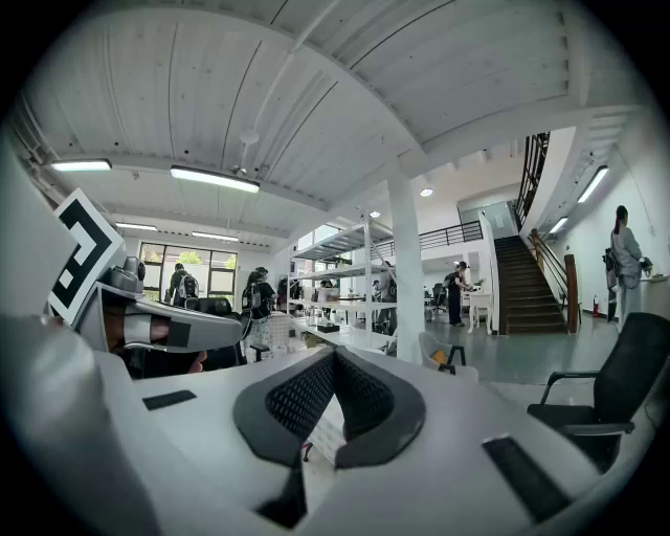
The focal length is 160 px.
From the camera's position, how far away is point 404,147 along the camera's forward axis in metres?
1.547

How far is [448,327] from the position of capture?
302.4 cm

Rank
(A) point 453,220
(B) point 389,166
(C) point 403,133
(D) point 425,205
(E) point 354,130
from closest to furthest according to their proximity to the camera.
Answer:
(C) point 403,133
(E) point 354,130
(B) point 389,166
(A) point 453,220
(D) point 425,205

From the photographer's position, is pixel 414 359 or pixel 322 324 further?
pixel 322 324

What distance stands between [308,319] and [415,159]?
2829mm

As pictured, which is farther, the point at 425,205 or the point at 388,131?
the point at 425,205

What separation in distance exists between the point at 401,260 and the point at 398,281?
0.228 metres

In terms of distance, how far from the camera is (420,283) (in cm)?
154.4

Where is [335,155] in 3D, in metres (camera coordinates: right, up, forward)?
(-0.021, 1.431, 1.746)

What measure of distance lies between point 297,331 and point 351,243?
254.2 cm

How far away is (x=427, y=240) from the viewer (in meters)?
6.561

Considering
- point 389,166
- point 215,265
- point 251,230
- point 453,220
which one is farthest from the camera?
point 453,220

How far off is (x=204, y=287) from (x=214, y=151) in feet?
13.482

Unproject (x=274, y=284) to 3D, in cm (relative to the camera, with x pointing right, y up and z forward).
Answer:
(-212.9, -52.8, 517.9)

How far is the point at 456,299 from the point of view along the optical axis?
10.018 ft

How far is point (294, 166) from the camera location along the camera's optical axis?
1916 millimetres

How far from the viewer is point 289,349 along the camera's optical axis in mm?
2575

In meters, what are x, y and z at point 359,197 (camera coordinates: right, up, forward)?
(0.342, 1.090, 2.276)

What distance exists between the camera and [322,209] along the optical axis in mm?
2778

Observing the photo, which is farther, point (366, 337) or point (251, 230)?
point (251, 230)

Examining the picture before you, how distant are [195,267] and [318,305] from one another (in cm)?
447.4

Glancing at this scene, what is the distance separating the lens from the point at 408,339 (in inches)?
57.24

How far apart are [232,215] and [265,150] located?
2.070 metres
